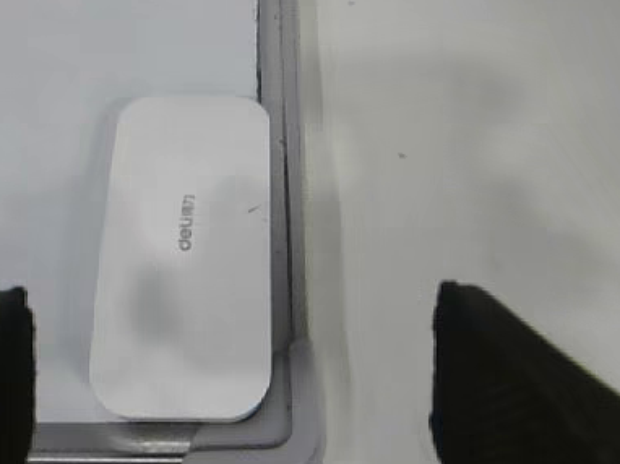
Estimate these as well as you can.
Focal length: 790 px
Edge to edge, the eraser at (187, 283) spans 5.9 centimetres.
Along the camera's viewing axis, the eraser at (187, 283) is 27.3 centimetres out.
